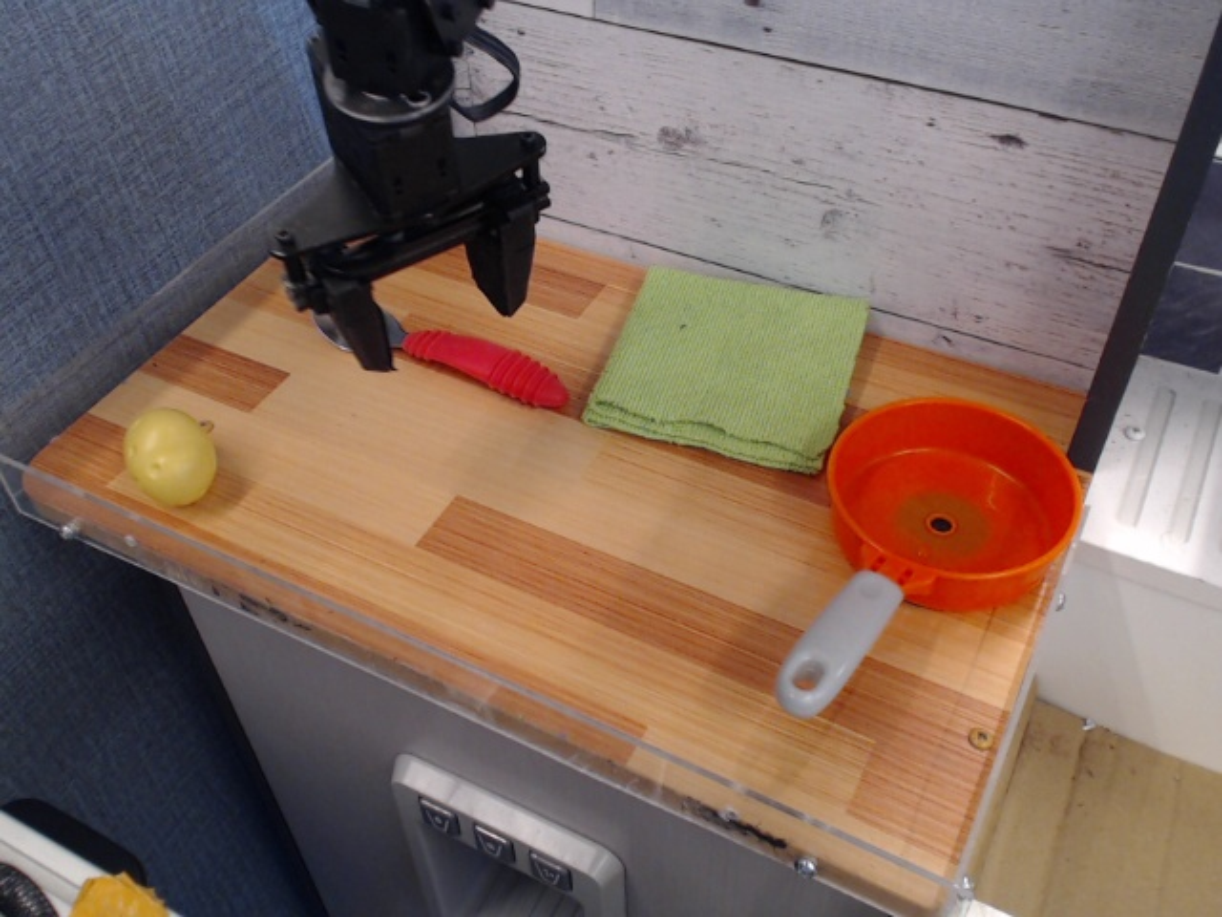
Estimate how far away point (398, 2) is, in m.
0.320
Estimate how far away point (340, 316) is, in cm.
39.5
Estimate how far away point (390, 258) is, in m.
0.403
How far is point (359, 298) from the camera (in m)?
0.395
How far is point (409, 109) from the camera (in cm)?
34.6
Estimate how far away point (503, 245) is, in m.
0.416
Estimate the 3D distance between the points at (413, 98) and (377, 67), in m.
0.013
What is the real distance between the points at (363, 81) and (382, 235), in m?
0.069
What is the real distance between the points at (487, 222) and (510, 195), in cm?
1.4
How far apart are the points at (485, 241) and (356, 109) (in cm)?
9.4
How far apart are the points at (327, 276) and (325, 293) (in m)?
0.006
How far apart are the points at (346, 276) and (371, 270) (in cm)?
1.5
